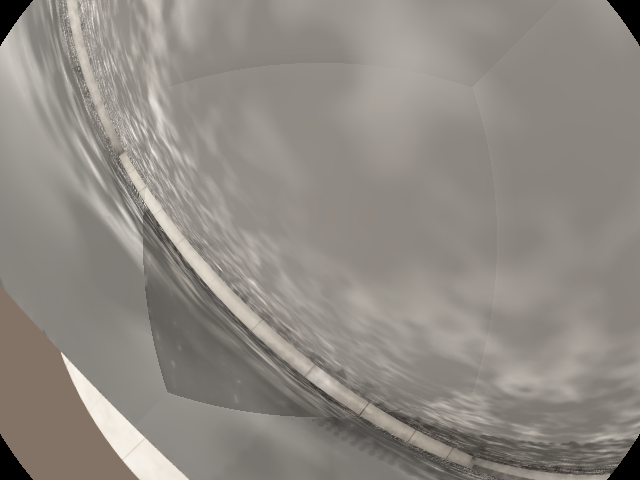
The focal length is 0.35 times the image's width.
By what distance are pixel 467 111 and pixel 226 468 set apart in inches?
2.78

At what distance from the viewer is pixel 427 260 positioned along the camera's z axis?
0.259 ft

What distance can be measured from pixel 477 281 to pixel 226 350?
0.092 m

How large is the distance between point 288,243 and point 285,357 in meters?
0.857

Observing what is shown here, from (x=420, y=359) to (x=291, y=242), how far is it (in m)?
0.131

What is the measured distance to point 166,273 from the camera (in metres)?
0.085

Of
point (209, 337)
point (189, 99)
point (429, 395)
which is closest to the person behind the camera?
point (209, 337)

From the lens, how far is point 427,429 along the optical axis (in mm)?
477

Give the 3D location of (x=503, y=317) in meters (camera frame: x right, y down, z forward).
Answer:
(0.074, 0.031, 0.066)

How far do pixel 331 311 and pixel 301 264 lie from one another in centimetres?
6.0

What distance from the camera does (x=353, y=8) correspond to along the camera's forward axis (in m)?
0.034

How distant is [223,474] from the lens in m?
0.010

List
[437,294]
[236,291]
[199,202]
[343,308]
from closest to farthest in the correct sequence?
[437,294] < [343,308] < [199,202] < [236,291]

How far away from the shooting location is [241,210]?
174mm

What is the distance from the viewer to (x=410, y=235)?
77 mm

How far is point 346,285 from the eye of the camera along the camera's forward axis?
0.138 meters

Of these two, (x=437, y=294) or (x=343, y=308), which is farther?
(x=343, y=308)

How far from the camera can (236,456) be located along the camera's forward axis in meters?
0.014

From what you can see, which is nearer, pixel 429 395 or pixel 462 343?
pixel 462 343

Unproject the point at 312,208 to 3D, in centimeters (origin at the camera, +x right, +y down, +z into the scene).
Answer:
(-0.4, -1.5, 10.7)

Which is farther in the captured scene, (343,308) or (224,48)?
(343,308)

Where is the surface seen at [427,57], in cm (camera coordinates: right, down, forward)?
(2.4, -4.1, 3.5)

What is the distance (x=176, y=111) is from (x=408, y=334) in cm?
23.9
